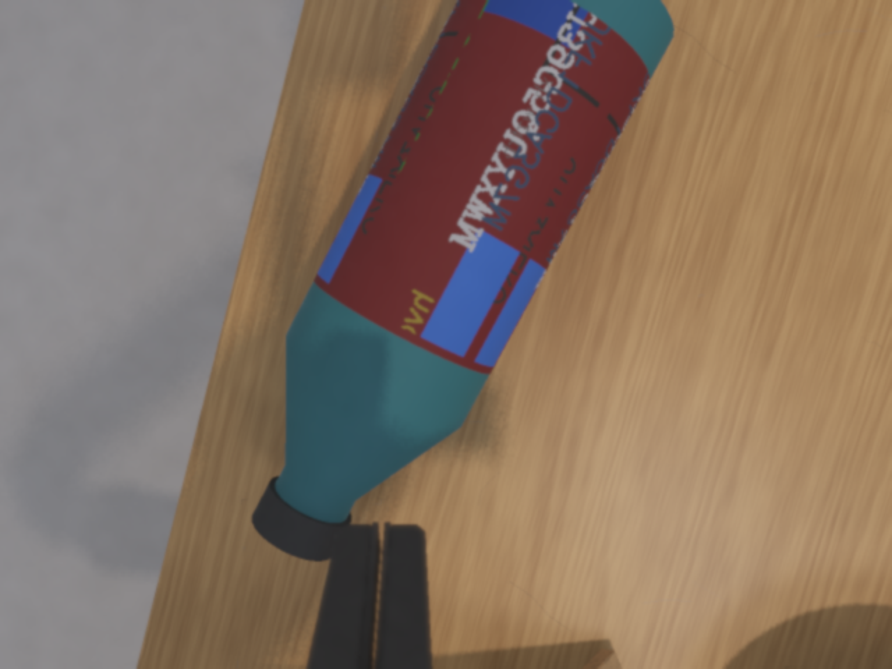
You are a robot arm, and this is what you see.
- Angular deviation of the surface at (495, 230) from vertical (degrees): 64
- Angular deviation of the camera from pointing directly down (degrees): 6
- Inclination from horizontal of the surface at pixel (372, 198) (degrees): 47
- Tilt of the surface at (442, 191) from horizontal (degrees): 8
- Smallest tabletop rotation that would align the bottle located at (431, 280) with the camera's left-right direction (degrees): 62
